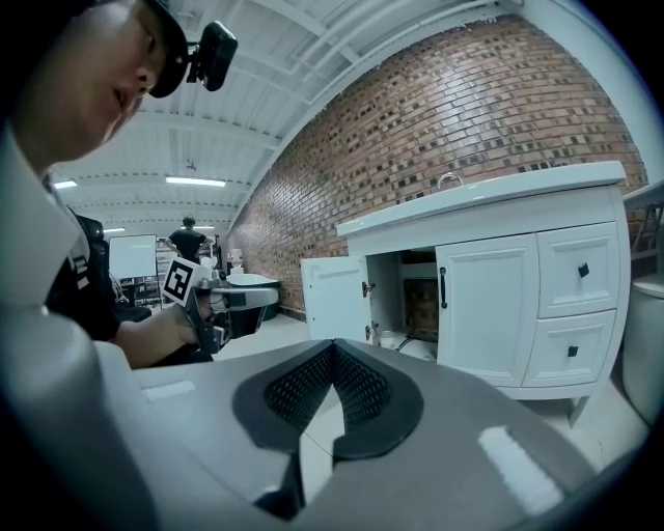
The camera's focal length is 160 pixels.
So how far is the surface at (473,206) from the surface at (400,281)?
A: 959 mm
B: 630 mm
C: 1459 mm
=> B
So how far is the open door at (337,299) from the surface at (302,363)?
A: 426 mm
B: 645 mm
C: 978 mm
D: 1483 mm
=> A
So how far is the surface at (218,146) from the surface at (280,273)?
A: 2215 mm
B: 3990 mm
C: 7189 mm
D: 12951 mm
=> A
